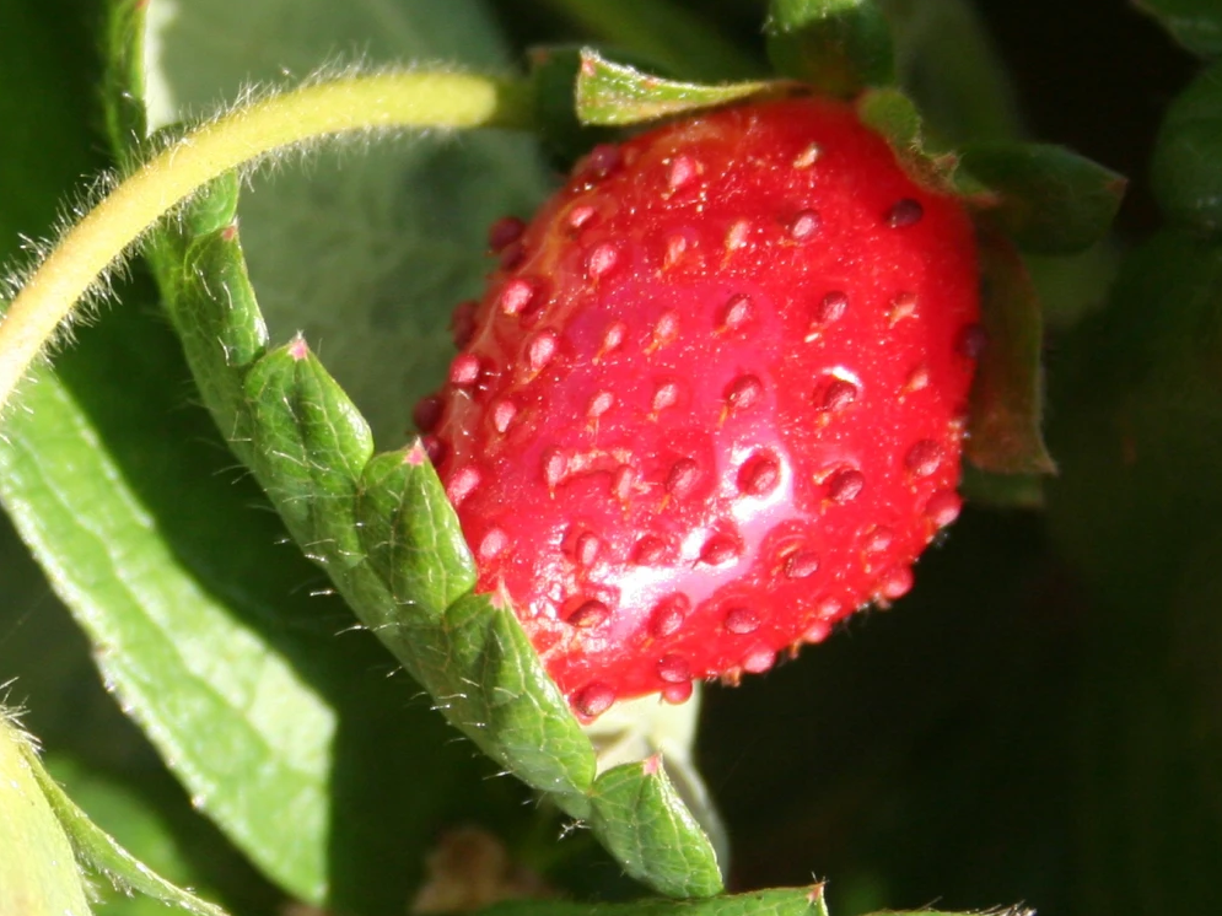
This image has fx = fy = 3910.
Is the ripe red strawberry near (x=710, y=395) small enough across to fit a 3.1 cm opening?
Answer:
Yes
